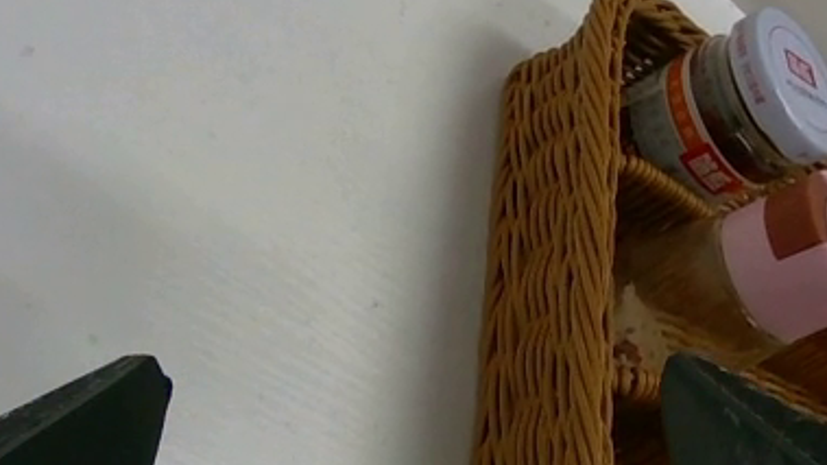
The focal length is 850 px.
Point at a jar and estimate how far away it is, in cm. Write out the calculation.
Pixel: (740, 284)
Edges: (735, 213), (781, 347)
Apparent span = sqrt((781 - 735)^2 + (347 - 213)^2) = 142 px
Real span ≈ 4.6 cm
Distance = focal length * real span / apparent span = 850 * 4.6 / 142 = 27.5 cm
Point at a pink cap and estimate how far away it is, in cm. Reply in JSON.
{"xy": [808, 258], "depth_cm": 25.3}
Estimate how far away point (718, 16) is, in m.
0.552
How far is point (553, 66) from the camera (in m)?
0.350
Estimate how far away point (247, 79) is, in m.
0.287
